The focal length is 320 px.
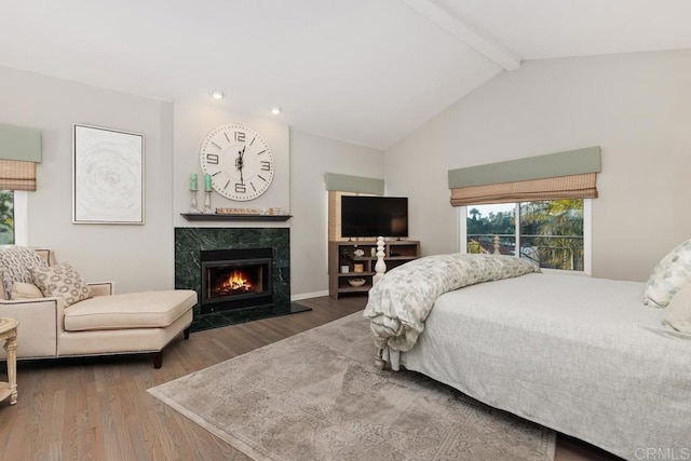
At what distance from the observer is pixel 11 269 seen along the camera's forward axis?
2340 mm

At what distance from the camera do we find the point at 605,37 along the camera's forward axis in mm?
2934

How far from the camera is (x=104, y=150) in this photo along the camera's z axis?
3.23 m

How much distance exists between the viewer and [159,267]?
3566 millimetres

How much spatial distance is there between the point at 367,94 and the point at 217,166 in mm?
2049

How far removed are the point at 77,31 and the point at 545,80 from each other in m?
4.58

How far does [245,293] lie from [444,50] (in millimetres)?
3693

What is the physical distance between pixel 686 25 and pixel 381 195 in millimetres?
3736

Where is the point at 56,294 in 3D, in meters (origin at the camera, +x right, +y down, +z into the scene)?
(-2.14, 0.47, 2.38)

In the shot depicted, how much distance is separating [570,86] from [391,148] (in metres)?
2.59

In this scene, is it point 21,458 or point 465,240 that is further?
point 465,240

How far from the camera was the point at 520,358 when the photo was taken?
1.54 meters

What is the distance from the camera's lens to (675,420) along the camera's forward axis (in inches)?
46.2

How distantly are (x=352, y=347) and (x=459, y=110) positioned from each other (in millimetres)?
3564

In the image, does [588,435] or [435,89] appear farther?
[435,89]

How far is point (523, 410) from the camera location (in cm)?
154

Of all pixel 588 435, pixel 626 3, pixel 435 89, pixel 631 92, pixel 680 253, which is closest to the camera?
pixel 588 435

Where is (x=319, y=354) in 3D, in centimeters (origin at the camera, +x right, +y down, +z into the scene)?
(-21, 99, 255)

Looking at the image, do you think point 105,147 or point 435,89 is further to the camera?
point 435,89

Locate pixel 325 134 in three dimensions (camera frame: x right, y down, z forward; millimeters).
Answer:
(-297, -1430, 4781)

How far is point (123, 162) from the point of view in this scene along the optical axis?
333 cm

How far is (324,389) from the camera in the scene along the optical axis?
2004 mm

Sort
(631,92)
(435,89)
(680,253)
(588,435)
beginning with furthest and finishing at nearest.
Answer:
(435,89), (631,92), (680,253), (588,435)
